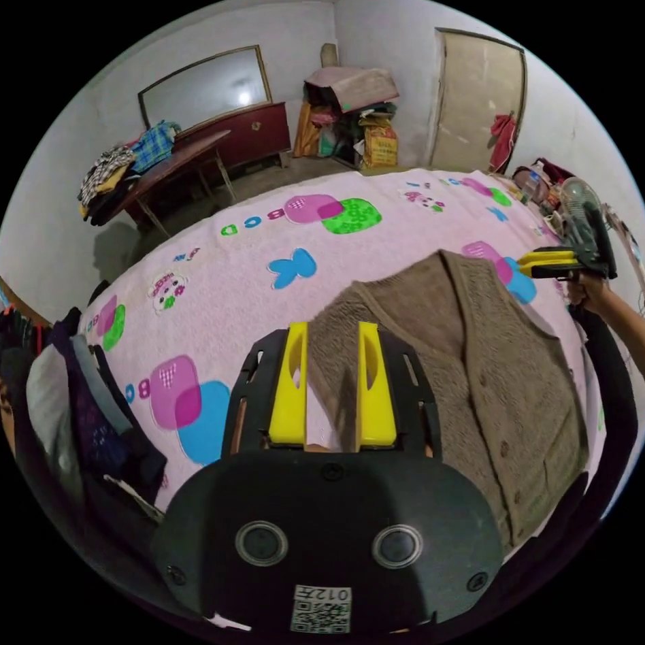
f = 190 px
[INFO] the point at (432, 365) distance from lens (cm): 21.1
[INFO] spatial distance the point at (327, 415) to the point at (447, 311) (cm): 22.3
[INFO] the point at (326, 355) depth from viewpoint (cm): 25.0
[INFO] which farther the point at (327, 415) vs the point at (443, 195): point at (443, 195)
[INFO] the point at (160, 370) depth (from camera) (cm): 26.3
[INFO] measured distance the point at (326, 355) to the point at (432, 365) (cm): 13.8
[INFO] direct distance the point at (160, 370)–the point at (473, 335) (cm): 51.5
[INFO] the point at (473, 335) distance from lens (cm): 22.4
